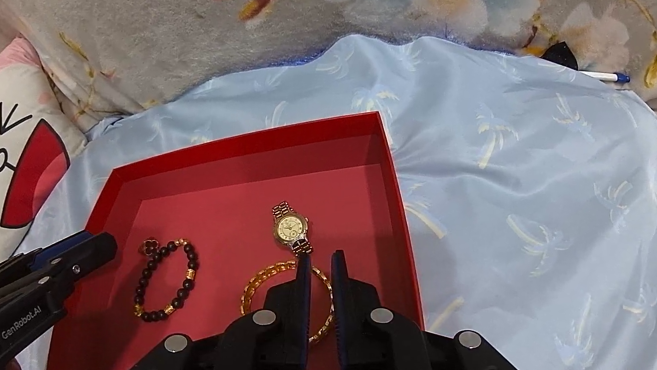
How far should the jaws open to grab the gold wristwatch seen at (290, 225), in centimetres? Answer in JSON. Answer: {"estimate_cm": 2.2}
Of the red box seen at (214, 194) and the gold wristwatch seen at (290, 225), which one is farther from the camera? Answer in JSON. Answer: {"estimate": "red box"}
